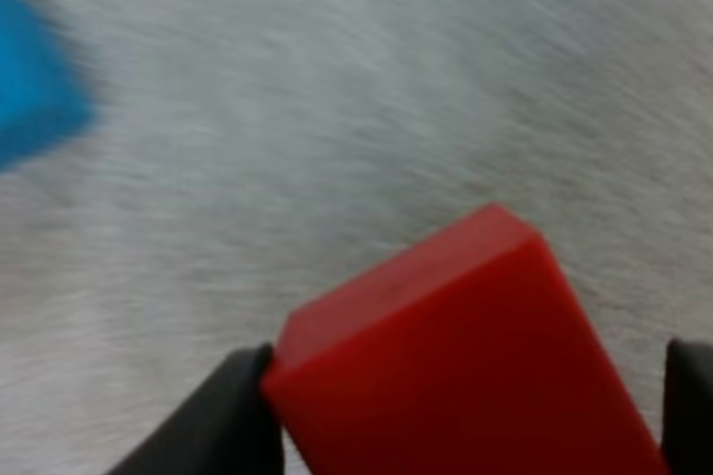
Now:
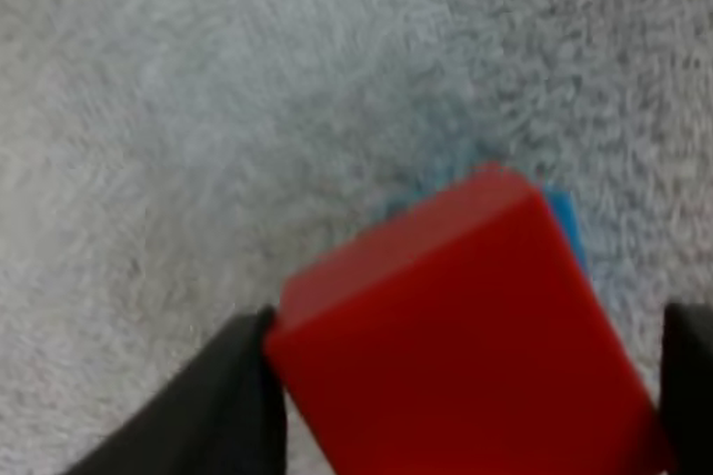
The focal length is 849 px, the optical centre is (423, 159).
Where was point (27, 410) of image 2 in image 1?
out of view
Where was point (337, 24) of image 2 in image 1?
out of view
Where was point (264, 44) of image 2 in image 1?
out of view
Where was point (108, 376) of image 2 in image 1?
out of view
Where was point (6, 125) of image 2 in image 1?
out of view
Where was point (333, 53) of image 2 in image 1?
out of view
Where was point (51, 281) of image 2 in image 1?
out of view
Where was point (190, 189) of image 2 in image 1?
out of view
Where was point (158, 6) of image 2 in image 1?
out of view
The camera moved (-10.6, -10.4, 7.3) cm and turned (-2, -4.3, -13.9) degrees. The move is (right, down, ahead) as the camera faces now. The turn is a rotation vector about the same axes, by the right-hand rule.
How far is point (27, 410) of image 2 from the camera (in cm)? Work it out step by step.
Match in image 1: out of view, so can't triangulate
Depth ~ 19.0 cm
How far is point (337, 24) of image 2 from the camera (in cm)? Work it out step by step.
Match in image 1: out of view, so can't triangulate
Depth ~ 18.8 cm
